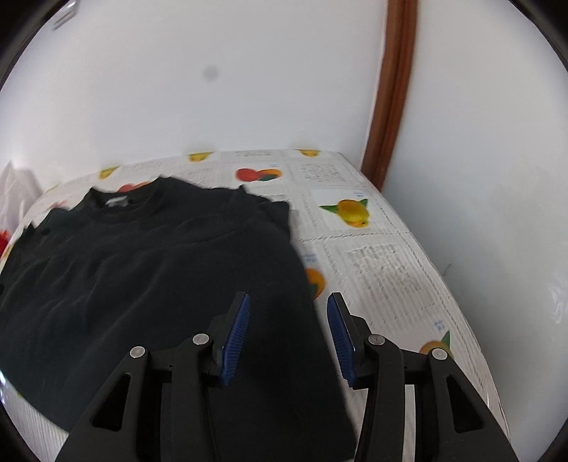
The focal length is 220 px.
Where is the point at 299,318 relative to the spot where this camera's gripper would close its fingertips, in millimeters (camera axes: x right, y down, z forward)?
(10, 29, 48)

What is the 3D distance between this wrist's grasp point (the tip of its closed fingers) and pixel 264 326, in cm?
5.6

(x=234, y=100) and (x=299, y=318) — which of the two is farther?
(x=234, y=100)

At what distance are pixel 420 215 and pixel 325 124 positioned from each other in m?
0.32

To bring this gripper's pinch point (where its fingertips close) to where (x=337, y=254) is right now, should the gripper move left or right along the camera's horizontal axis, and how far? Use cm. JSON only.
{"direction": "right", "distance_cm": 6.2}

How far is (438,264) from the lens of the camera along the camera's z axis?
39.8 cm

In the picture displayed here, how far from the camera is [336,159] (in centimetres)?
49.8

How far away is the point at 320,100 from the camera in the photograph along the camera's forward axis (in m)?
0.43

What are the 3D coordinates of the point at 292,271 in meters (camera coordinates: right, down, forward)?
(0.006, 0.029, 0.207)

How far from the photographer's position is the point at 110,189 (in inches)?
13.83

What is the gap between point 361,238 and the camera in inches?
11.72

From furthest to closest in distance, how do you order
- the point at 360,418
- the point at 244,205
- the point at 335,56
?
the point at 335,56
the point at 244,205
the point at 360,418

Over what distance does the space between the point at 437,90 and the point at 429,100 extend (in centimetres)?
3.5

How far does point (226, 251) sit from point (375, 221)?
0.24 m

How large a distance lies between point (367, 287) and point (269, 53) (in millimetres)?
459

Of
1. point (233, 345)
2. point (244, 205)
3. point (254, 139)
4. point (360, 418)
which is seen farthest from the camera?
point (254, 139)

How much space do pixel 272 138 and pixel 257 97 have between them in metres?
0.11

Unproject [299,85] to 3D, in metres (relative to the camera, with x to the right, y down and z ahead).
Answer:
(0.029, -0.346, 0.396)

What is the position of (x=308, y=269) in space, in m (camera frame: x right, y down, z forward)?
(0.025, 0.032, 0.251)

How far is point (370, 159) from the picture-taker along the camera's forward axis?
0.54m

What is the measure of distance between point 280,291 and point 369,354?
125 mm

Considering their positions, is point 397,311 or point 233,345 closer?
point 233,345

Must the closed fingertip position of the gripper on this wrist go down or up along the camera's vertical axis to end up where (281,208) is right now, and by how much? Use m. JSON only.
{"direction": "up", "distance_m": 0.080}

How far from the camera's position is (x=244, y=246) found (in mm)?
225

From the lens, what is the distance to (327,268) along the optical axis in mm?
255

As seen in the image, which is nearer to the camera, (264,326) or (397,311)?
(264,326)

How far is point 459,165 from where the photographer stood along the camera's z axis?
0.31 metres
